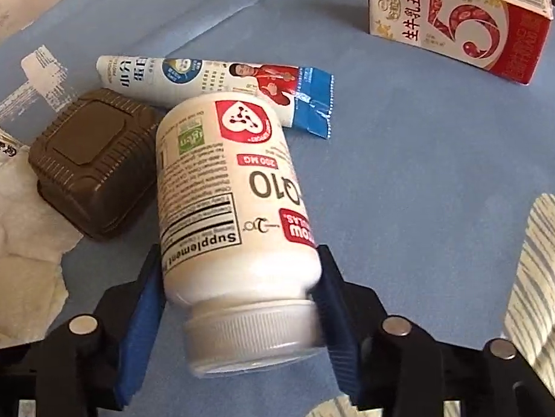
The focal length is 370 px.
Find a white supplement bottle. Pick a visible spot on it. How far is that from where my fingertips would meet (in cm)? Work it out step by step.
Where the fingertips would meet: at (241, 266), depth: about 12.9 cm
White supplement bottle: at (231, 216), depth: about 9.9 cm
Ahead = object depth - fingertip depth = 9.9 - 12.9 = -3.0 cm
Right of the fingertips: about -0.3 cm
Down from the fingertips: about -2.3 cm
Straight-line distance = sqrt(ahead^2 + right^2 + down^2) = sqrt((-3.0)^2 + (-0.3)^2 + (-2.3)^2) = 3.8 cm
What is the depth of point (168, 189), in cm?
11.3
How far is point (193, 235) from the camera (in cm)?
9.8
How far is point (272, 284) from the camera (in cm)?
9.1
